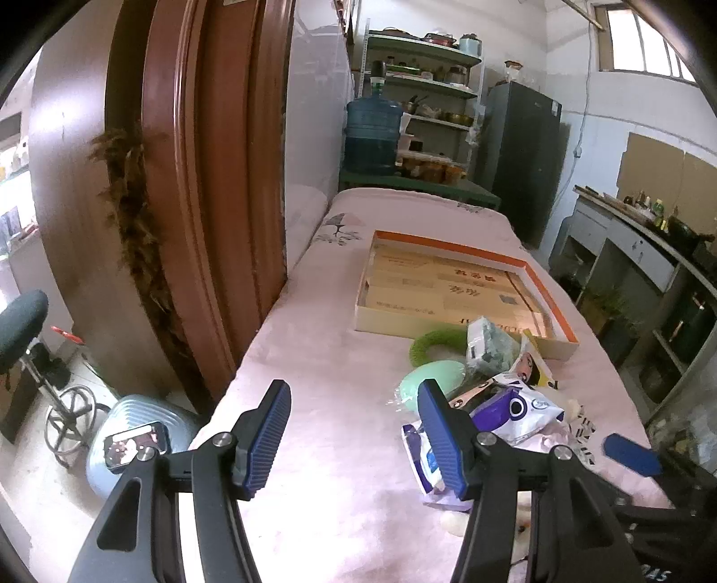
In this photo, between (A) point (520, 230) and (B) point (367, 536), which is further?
(A) point (520, 230)

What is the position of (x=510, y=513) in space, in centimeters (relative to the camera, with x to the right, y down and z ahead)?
(3.6, 4.7, 4.4)

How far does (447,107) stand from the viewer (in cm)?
185.6

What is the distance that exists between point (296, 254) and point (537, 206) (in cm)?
250.3

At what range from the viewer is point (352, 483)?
171 mm

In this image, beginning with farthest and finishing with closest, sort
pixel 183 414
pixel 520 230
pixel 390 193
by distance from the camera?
pixel 520 230 > pixel 390 193 > pixel 183 414

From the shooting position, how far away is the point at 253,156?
0.21 metres

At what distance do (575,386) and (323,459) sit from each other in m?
0.31

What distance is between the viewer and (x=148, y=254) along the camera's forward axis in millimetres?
256

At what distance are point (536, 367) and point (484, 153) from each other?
2.42 metres

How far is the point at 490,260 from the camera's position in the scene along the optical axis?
0.45 m

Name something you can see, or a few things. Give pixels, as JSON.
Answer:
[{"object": "green ring", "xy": [435, 339]}]

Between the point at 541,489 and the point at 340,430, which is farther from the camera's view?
the point at 340,430

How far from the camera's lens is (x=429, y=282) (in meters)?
0.39

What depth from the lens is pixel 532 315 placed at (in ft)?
1.14

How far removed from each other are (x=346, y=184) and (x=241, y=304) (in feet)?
3.55

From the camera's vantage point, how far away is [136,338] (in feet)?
1.18

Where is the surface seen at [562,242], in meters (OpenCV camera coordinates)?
(1.371, -0.472, 1.401)
